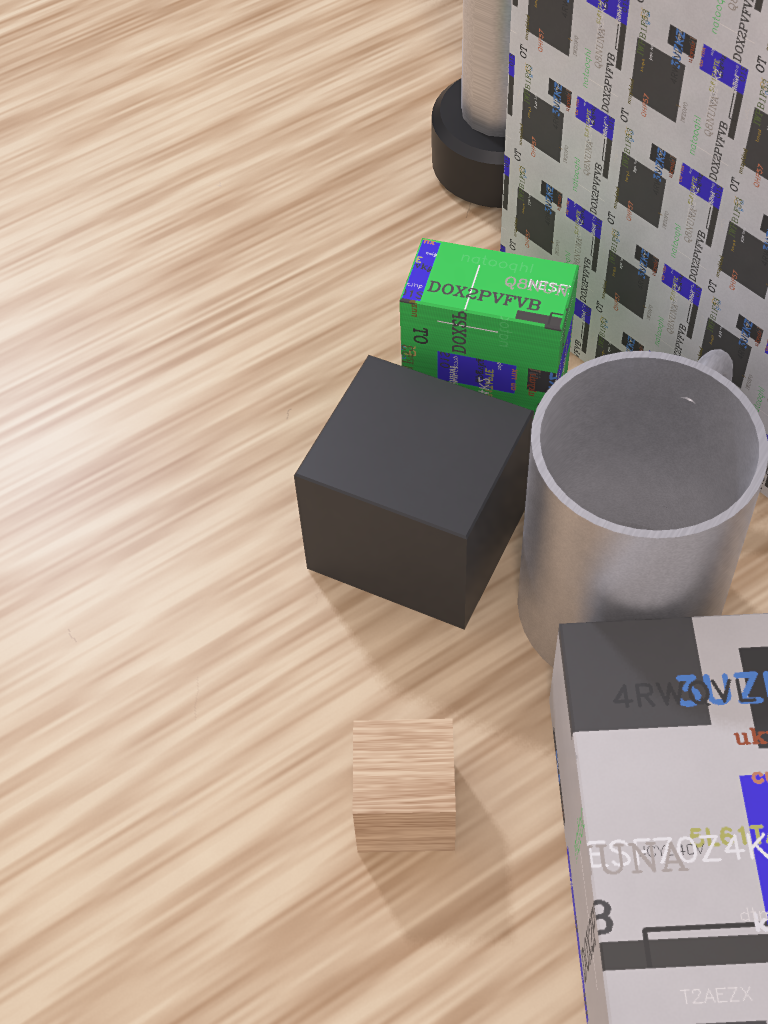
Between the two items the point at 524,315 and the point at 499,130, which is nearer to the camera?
the point at 524,315

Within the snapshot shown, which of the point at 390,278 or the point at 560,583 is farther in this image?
the point at 390,278

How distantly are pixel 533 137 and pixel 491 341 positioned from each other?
8.7 centimetres

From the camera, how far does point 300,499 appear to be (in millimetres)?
548

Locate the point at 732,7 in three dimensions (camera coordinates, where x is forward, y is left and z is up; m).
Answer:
(0.459, -0.110, 0.159)

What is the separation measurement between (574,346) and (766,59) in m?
0.20

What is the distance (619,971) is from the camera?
436 millimetres

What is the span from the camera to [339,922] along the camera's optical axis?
1.664 feet

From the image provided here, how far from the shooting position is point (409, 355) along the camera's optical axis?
57.8cm

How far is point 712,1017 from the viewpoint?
0.43 m

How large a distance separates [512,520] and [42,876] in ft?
0.74

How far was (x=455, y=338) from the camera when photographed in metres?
0.56

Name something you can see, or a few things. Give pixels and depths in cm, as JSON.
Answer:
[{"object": "block", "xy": [404, 785], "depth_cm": 49.8}, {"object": "box", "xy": [488, 320], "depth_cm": 54.9}]

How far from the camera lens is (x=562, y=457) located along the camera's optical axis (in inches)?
21.37

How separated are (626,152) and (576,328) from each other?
109 mm

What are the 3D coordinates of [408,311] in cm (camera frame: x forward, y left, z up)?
(55.7, -0.9, 7.7)

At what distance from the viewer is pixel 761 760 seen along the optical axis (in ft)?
1.55

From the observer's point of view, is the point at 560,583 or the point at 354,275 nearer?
the point at 560,583
